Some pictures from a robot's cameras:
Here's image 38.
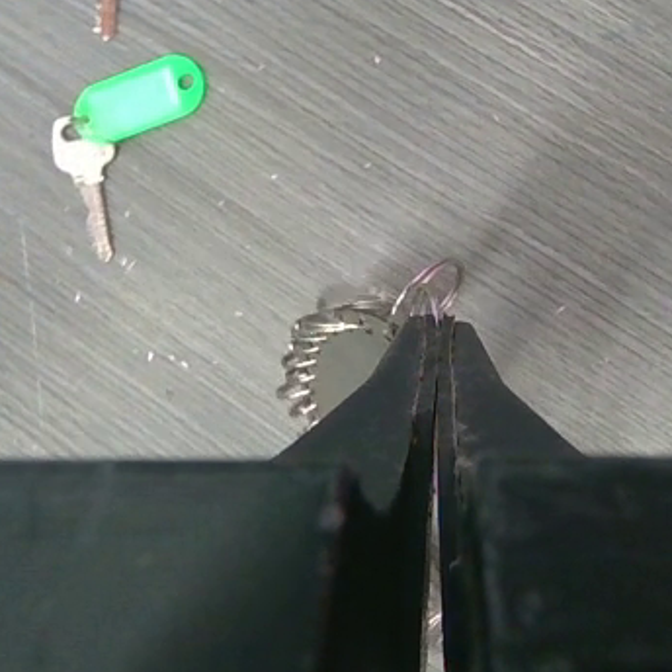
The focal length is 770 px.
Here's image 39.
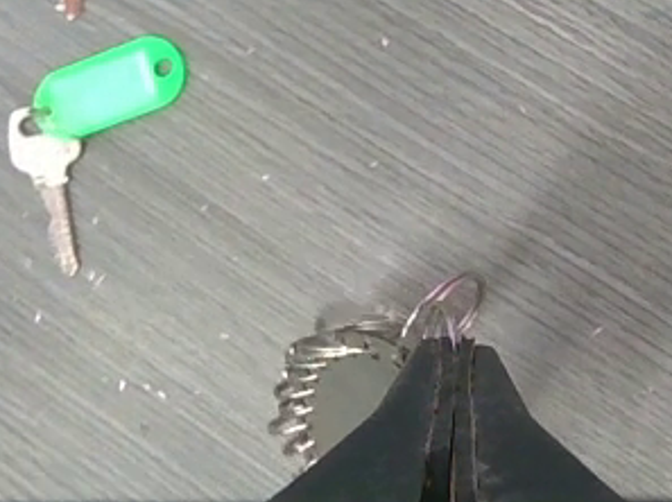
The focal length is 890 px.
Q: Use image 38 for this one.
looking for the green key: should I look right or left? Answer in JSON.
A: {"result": "left"}
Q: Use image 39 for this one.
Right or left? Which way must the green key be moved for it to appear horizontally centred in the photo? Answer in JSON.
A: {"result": "right"}
